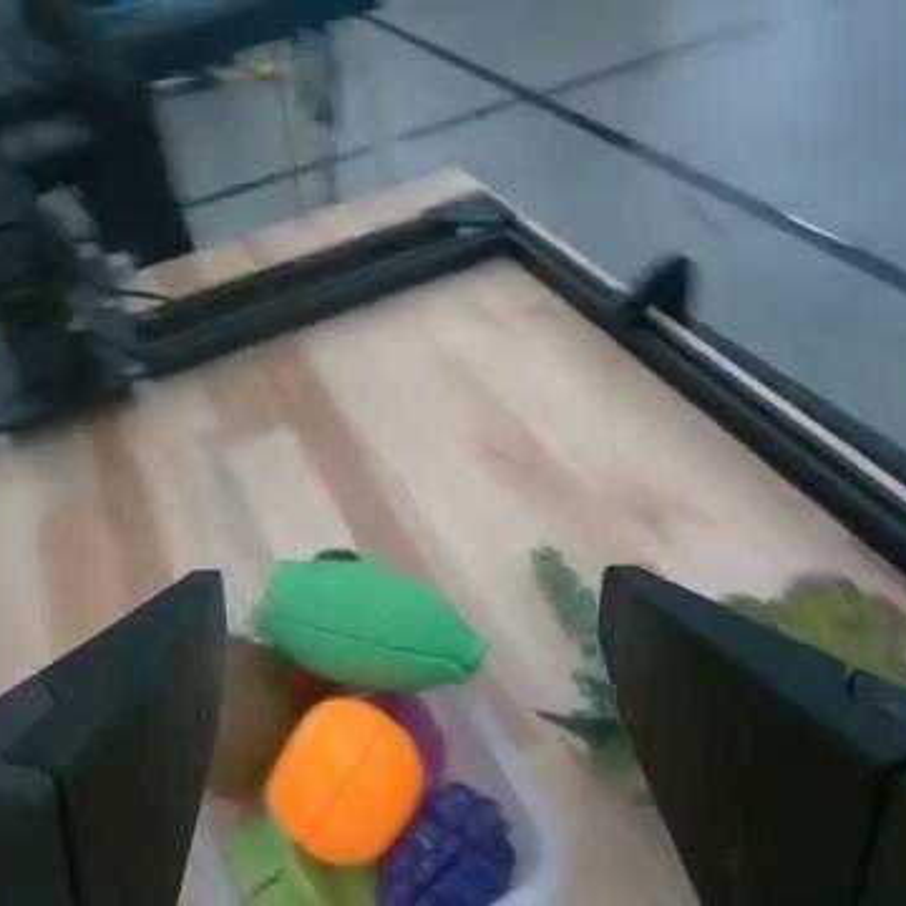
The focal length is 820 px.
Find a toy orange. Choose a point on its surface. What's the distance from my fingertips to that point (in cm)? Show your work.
Where the fingertips would meet: at (418, 597), depth ≈ 10.9 cm
Toy orange: at (348, 768), depth ≈ 26.9 cm
Forward = object depth − fingertip depth = 26.9 − 10.9 = 16.0 cm
Right of the fingertips ≈ -0.7 cm
Down from the fingertips ≈ 8.4 cm
Total distance = √(forward² + right² + down²) = √(16.0² + (-0.7)² + 8.4²) = 18.1 cm
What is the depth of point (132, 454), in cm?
55.6
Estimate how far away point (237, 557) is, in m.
0.471
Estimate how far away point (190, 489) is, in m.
0.520
